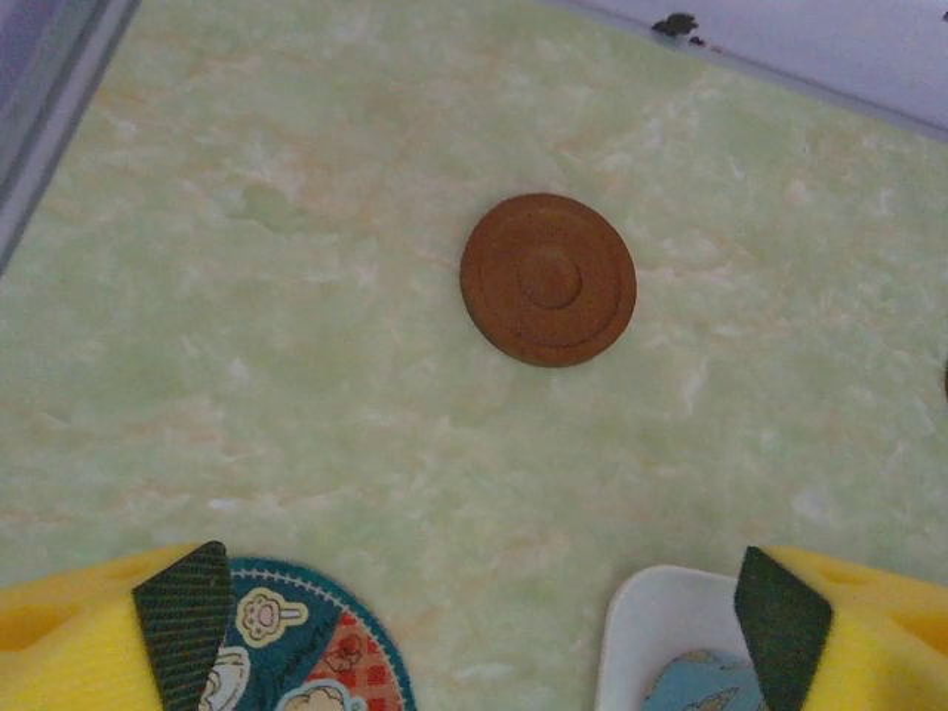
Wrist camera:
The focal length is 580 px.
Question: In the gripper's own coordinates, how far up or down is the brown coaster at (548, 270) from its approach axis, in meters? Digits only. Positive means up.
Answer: -0.056

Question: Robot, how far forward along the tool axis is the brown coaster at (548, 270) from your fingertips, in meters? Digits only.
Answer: 0.267

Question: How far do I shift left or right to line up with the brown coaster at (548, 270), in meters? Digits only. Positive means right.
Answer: 0.039

